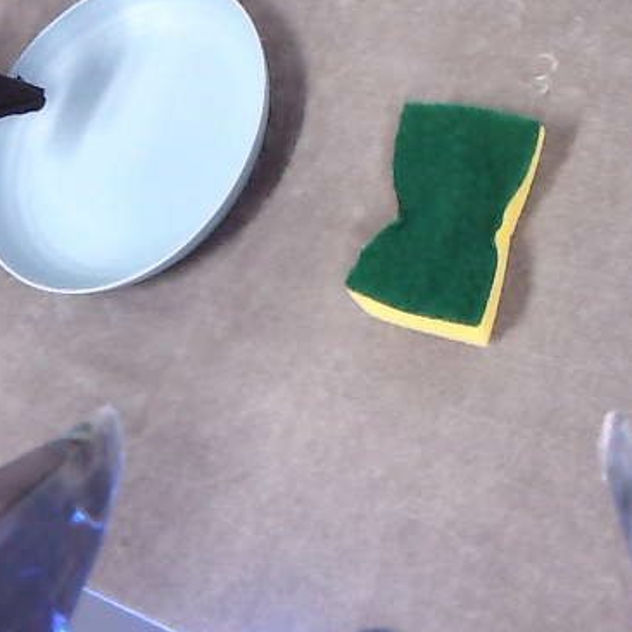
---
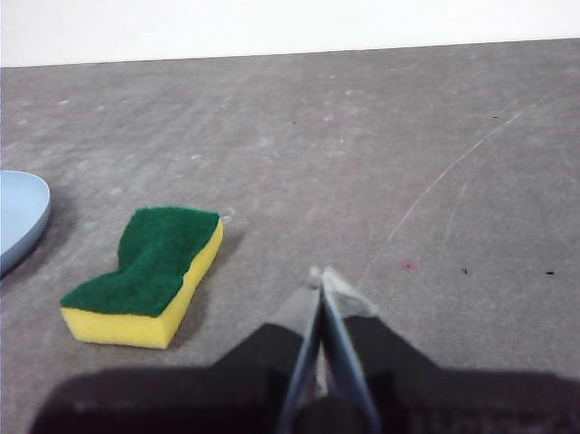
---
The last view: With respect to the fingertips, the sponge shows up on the left side of the frame.
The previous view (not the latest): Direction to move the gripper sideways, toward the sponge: right.
